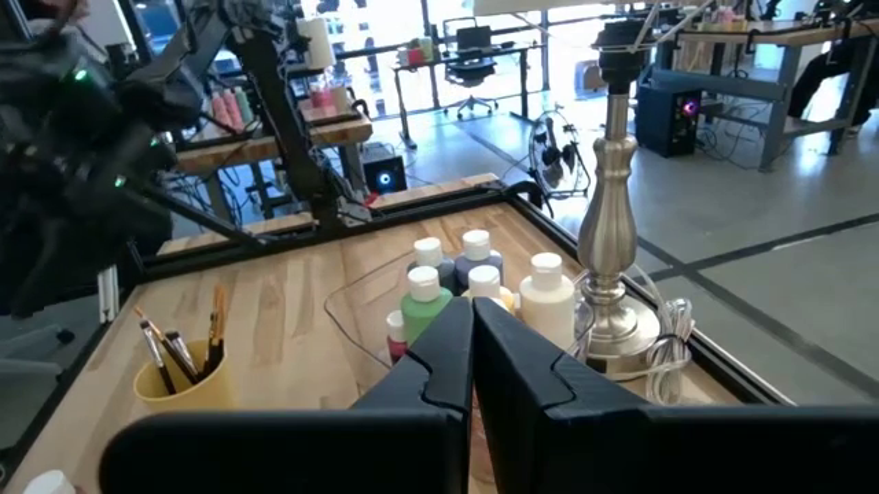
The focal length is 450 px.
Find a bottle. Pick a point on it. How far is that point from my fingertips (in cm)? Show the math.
Where the fingertips would meet: pixel (481, 321), depth ≈ 10.9 cm
Bottle: pixel (547, 287), depth ≈ 39.0 cm
Forward = object depth − fingertip depth = 39.0 − 10.9 = 28.1 cm
Right of the fingertips ≈ 8.5 cm
Down from the fingertips ≈ 1.8 cm
Straight-line distance = √(forward² + right² + down²) = √(28.1² + 8.5² + 1.8²) = 29.4 cm
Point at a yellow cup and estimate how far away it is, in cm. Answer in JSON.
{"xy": [209, 395], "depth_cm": 40.7}
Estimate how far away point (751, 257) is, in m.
2.08
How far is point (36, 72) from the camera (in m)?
0.35
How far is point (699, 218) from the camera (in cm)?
246.1
